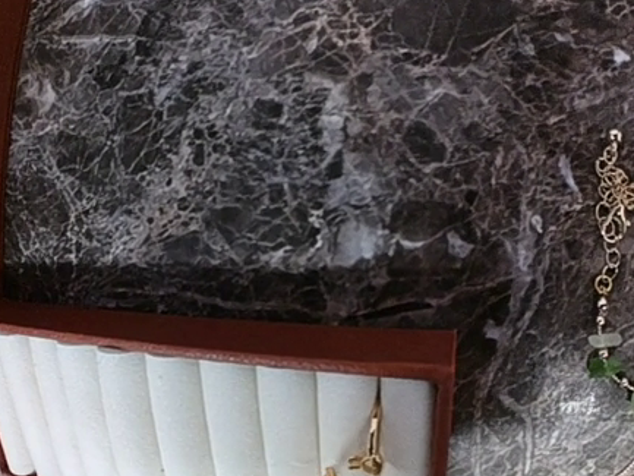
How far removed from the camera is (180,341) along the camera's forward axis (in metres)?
0.115

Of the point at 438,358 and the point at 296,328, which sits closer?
the point at 438,358

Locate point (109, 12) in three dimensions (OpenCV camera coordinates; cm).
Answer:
(-6.2, -6.8, 13.1)

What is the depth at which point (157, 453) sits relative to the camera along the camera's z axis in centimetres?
12.0

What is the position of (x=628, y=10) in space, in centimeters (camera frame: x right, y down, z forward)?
(7.2, -5.4, 9.4)

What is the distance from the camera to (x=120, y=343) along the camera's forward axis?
4.61 inches

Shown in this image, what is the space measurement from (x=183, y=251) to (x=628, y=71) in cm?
12.2

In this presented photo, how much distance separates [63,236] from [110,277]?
0.074ft

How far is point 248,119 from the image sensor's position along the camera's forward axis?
0.124 meters

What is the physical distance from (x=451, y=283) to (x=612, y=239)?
40 millimetres

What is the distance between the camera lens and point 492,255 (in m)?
0.111

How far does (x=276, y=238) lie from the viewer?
0.413 feet

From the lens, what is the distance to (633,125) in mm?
98

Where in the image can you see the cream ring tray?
(172,437)

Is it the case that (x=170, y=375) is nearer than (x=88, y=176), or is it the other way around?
(x=170, y=375)

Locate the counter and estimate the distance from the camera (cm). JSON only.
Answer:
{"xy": [318, 129], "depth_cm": 11.9}

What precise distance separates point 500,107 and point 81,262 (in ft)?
0.418

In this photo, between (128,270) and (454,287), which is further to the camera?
(128,270)

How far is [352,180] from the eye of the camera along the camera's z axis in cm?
11.8
